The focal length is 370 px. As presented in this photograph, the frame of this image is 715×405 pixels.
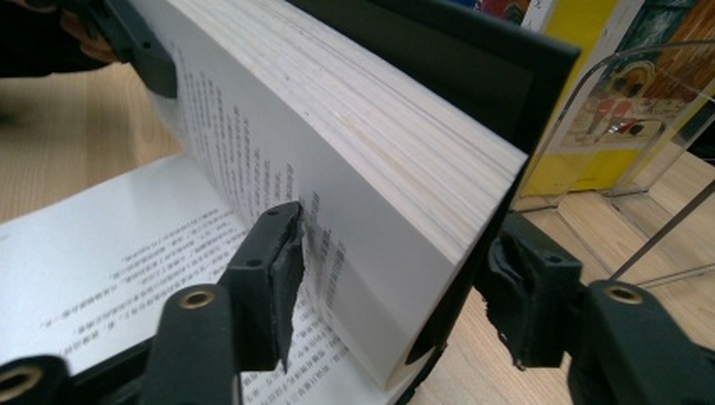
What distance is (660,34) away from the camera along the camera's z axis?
8.05 inches

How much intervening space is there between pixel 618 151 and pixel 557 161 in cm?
5.6

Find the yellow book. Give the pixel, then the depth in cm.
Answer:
(584, 171), 27.9 cm

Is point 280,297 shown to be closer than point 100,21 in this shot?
Yes

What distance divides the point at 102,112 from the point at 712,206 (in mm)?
525

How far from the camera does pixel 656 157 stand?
27.4 cm

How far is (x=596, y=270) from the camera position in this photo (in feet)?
0.799

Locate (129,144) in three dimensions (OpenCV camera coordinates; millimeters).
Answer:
(-181, -46, 290)

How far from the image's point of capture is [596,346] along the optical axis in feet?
0.198

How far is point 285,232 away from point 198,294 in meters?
0.025

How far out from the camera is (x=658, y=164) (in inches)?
11.02

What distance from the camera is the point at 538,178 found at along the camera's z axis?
25.3cm

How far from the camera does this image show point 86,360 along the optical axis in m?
0.168

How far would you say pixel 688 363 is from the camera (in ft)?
0.163

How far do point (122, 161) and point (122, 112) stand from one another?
69 millimetres

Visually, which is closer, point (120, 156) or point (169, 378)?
point (169, 378)

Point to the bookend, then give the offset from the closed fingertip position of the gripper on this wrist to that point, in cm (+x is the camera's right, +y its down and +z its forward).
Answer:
[658, 144], offset (21.2, -4.9, 15.3)

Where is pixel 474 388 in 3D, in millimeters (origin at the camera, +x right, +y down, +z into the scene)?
(59, 94, 183)

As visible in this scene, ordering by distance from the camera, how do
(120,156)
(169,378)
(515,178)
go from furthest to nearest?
1. (120,156)
2. (515,178)
3. (169,378)

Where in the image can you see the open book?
[353,159]
